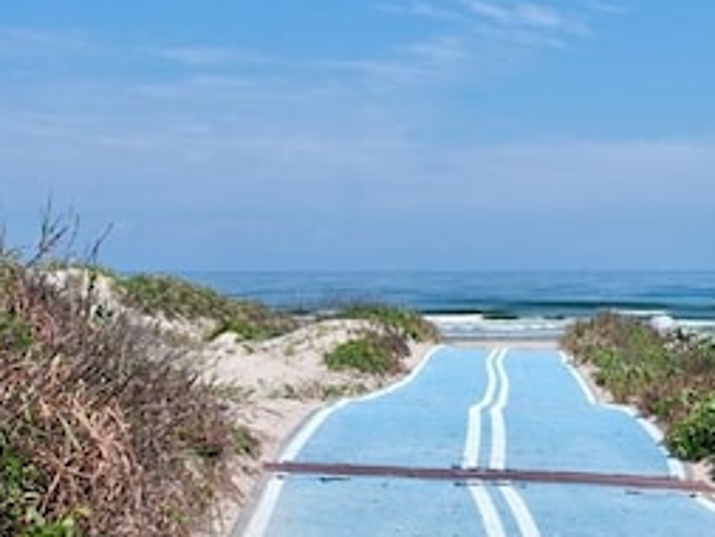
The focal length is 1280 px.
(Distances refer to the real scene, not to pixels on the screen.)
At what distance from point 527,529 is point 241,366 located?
42.8 ft

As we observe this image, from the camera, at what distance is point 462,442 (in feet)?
49.8

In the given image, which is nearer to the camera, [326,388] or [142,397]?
[142,397]

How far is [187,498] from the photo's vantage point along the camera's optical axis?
1002 centimetres

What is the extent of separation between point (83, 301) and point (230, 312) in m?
27.0

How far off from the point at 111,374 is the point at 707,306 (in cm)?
6729

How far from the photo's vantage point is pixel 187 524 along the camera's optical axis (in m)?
9.51

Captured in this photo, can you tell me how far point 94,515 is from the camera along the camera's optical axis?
8.22 m

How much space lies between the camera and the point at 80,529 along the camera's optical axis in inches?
318

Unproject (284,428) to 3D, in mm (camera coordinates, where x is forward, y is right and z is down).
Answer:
(15540, -850, 1878)

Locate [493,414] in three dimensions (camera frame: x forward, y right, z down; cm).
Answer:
(1808, 191, 203)

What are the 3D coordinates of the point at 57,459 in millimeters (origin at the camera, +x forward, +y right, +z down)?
(8249, -1840, 1168)

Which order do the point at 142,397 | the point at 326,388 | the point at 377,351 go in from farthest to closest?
1. the point at 377,351
2. the point at 326,388
3. the point at 142,397

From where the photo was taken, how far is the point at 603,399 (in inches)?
804

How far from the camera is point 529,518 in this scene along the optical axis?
11.1 metres

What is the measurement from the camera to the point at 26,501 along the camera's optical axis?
8026 mm

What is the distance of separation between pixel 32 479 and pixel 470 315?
5214cm

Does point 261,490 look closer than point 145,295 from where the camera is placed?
Yes

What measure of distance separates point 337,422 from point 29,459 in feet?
27.7

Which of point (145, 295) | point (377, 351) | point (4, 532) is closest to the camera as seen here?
point (4, 532)

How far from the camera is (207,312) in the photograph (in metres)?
37.2

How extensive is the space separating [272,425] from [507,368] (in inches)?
435
